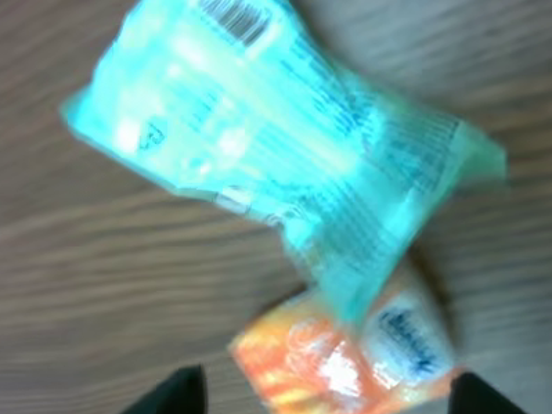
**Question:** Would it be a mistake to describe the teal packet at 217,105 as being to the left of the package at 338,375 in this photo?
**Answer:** no

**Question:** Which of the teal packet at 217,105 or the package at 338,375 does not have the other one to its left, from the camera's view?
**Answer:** the teal packet

